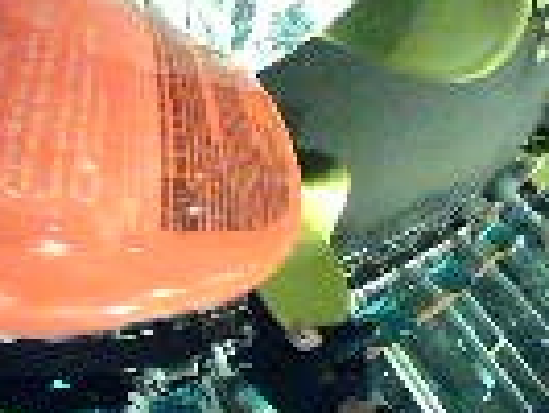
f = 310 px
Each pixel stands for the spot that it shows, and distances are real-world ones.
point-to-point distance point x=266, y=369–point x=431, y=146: 2.27m
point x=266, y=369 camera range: 1.42m
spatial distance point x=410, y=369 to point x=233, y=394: 2.03m
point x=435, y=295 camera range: 3.55m
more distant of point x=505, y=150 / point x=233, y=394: point x=505, y=150
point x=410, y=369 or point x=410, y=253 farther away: point x=410, y=253
